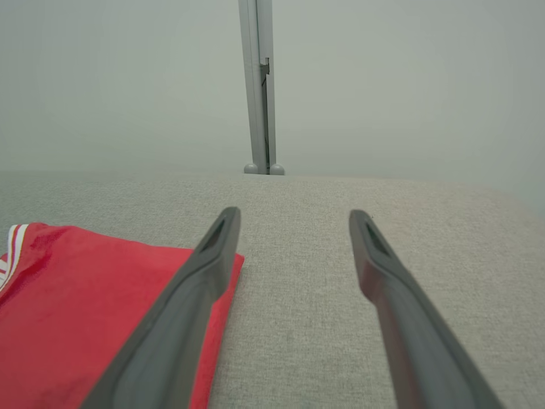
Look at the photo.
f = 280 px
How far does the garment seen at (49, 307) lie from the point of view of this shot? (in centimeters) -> ~21.8 cm.
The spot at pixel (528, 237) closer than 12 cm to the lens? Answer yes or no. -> No.
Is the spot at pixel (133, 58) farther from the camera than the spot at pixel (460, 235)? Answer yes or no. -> Yes.
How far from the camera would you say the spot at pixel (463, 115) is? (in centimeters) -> ~58.3 cm.
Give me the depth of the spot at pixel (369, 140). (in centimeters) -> ~65.6 cm.
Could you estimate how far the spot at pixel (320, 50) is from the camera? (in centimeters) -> ~57.1 cm.
